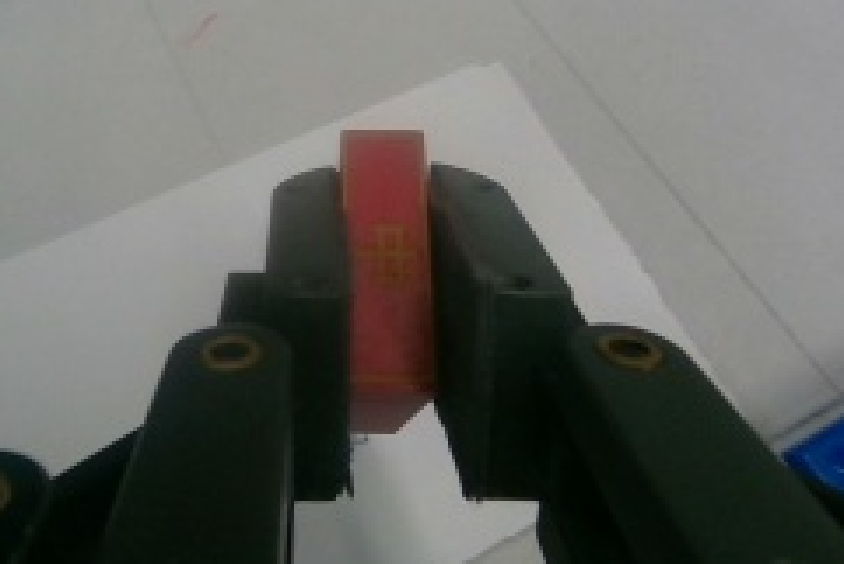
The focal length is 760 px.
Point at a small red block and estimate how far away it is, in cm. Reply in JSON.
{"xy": [386, 271], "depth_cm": 9.3}
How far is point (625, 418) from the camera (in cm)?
6.1
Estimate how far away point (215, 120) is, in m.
0.199
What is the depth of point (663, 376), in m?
0.067
